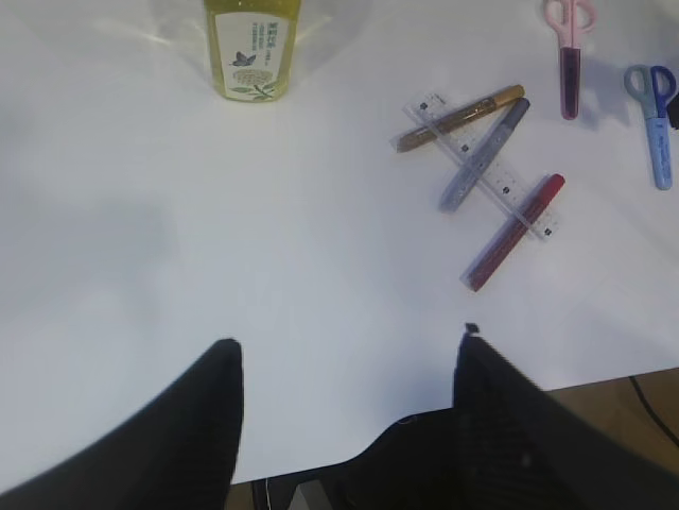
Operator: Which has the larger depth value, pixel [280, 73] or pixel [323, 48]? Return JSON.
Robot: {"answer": "pixel [323, 48]"}
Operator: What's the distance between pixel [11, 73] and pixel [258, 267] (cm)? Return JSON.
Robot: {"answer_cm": 23.6}
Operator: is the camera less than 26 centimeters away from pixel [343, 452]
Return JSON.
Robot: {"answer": false}
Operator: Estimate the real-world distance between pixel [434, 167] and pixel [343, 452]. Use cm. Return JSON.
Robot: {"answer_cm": 24.1}
